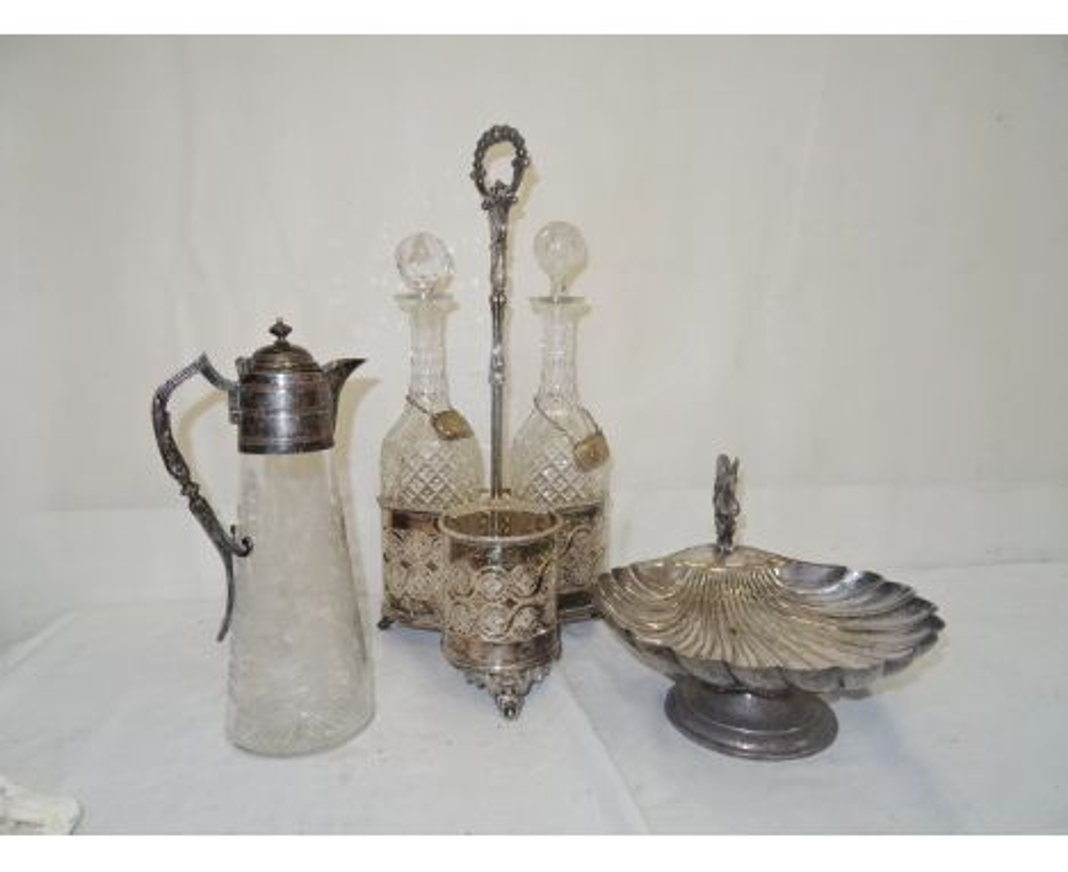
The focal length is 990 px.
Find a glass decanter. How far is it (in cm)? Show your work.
Pixel: (567, 432)
Opposite edges: (553, 222), (576, 619)
Size in pixels = sqrt((576 - 553)**2 + (619 - 222)**2) = 398 px
Real size ~ 30.2 cm
Depth = focal length * real size / size in pixels = 990 * 30.2 / 398 = 75.1 cm
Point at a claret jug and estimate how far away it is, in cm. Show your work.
Pixel: (281, 553)
Opposite edges: (272, 329), (304, 749)
Size in pixels = sqrt((304 - 272)**2 + (749 - 329)**2) = 421 px
Real size ~ 25.9 cm
Depth = focal length * real size / size in pixels = 990 * 25.9 / 421 = 60.9 cm
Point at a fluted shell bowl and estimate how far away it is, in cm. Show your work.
Pixel: (761, 642)
Opposite edges: (605, 619), (929, 647)
Size in pixels = sqrt((929 - 605)**2 + (647 - 619)**2) = 325 px
Real size ~ 21.5 cm
Depth = focal length * real size / size in pixels = 990 * 21.5 / 325 = 65.5 cm
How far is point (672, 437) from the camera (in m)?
0.897
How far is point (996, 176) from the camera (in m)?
0.906
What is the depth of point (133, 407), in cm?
82.3
